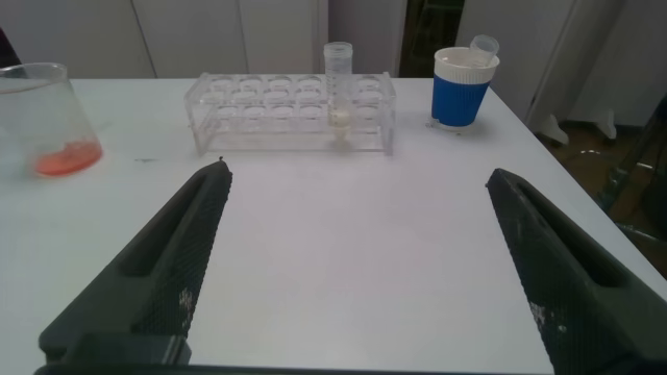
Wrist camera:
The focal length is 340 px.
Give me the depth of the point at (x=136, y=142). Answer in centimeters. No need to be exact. 44 cm
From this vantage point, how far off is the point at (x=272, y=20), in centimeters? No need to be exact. 113 cm
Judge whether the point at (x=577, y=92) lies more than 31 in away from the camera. Yes
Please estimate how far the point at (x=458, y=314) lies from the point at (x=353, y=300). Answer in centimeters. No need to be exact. 8 cm
